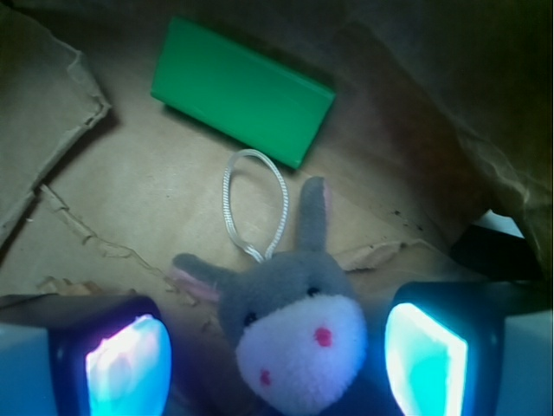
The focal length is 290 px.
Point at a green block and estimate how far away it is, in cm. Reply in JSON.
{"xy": [245, 94], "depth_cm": 9.6}
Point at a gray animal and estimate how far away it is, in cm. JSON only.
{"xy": [291, 316], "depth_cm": 6.6}
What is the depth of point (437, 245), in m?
0.108
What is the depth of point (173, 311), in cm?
10.1
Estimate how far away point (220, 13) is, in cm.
9.8
